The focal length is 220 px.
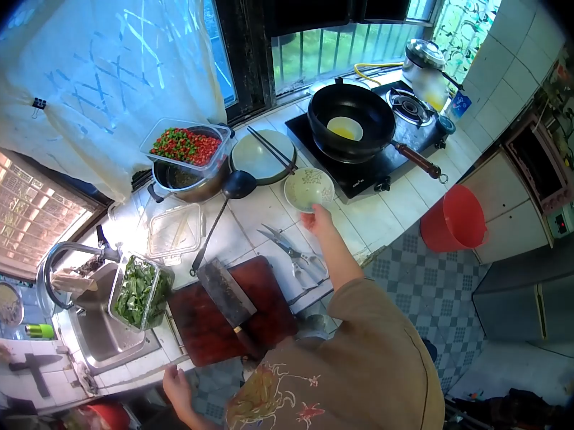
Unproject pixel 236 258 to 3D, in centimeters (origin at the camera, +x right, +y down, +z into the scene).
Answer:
(-15.2, 13.1, 64.2)

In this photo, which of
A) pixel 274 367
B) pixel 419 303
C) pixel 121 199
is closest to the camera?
pixel 274 367

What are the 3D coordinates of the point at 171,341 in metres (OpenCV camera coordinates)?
(-0.359, 0.395, 0.537)

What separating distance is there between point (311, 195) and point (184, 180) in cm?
42.9

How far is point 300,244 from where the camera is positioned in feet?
2.11

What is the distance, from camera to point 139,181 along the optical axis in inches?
27.32

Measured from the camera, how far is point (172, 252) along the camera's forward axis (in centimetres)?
57.8

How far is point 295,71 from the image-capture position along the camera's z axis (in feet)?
2.73

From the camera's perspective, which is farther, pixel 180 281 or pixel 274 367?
pixel 180 281

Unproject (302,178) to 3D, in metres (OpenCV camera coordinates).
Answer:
(0.047, -0.111, 0.675)

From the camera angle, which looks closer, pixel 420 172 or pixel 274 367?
pixel 274 367

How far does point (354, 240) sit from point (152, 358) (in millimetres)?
775

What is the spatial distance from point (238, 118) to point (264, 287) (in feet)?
1.98

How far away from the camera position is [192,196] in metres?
0.65

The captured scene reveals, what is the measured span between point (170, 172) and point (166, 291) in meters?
0.41

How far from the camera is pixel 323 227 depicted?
53.0 centimetres

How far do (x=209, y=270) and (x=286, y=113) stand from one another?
66.3 cm

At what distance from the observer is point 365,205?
0.68 meters

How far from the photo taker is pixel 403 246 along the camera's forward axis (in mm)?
1342

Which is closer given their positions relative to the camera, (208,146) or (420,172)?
(208,146)

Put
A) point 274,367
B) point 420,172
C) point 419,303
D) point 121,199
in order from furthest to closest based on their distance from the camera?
point 419,303, point 420,172, point 121,199, point 274,367

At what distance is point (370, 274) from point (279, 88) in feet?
3.83

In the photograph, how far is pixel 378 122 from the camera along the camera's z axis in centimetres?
62.0
